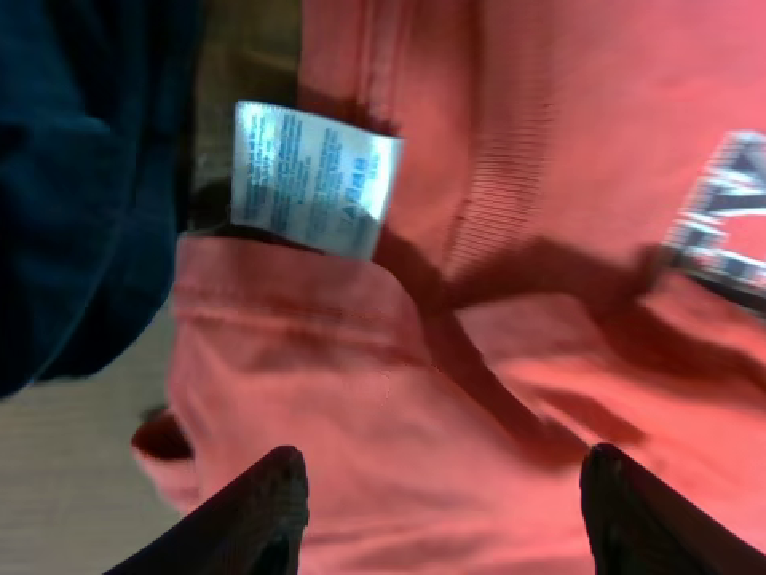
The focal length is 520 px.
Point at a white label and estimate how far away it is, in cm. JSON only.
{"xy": [316, 166], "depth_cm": 12.0}
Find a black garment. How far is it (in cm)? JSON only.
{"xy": [64, 72], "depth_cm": 7.9}
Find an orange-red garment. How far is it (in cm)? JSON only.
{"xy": [621, 128], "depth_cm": 12.5}
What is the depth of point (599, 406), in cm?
13.9
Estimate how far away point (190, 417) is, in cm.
12.7
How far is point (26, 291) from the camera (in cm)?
10.1
